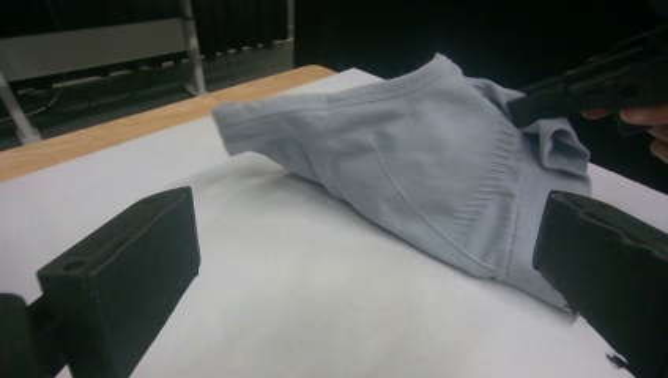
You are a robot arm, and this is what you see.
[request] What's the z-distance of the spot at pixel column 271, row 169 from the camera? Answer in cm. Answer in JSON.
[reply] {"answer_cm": 36.3}
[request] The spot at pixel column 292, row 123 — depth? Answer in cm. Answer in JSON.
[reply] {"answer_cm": 28.2}
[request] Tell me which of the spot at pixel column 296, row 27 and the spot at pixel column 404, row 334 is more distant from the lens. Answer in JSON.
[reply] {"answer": "spot at pixel column 296, row 27"}
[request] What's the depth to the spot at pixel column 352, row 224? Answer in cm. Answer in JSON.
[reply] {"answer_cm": 31.0}
